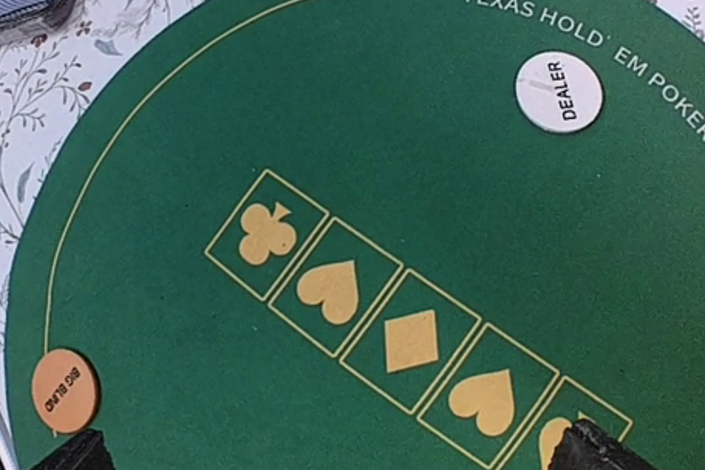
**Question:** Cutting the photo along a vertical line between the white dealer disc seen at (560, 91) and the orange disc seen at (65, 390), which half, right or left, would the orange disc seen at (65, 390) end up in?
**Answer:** left

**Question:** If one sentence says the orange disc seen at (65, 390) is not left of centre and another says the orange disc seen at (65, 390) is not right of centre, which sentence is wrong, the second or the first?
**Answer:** the first

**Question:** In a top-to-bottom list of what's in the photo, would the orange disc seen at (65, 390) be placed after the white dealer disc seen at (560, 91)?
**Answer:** yes

